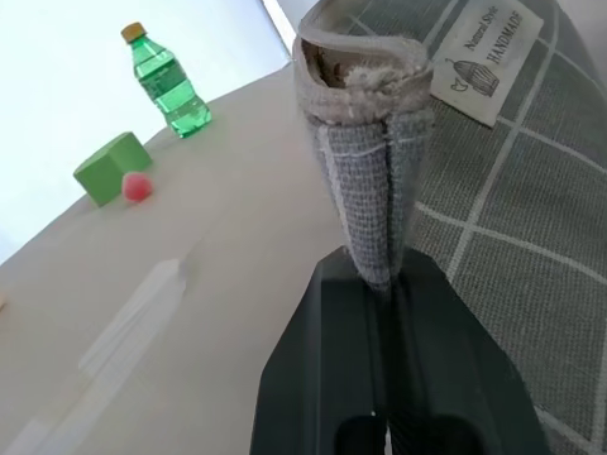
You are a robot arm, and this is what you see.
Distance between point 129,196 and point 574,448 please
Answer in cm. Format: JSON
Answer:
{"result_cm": 53.6}
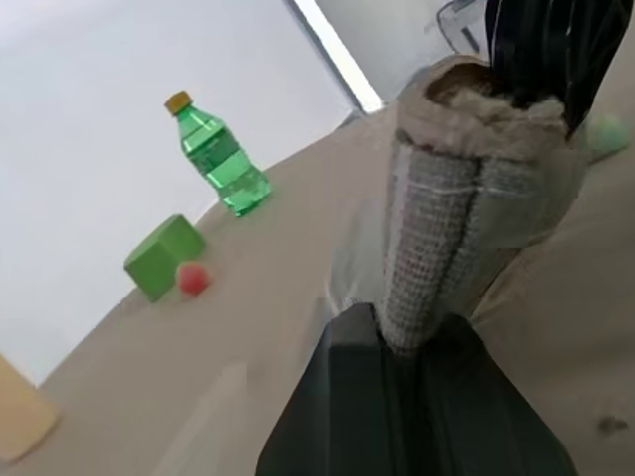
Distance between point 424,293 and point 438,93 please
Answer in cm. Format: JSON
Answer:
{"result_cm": 2.3}
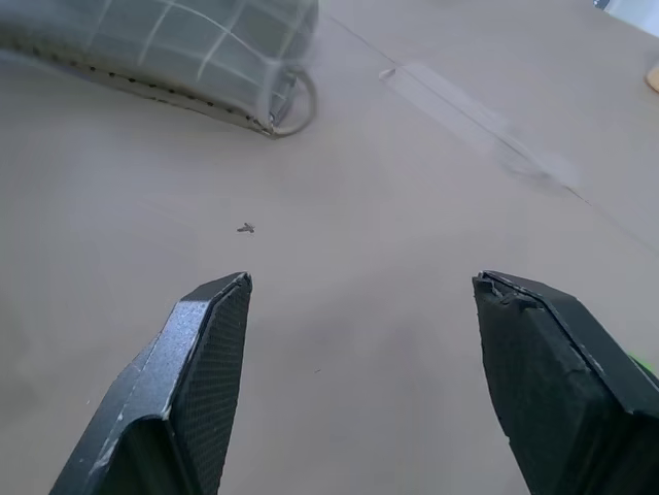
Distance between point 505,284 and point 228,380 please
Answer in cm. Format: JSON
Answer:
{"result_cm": 6.1}
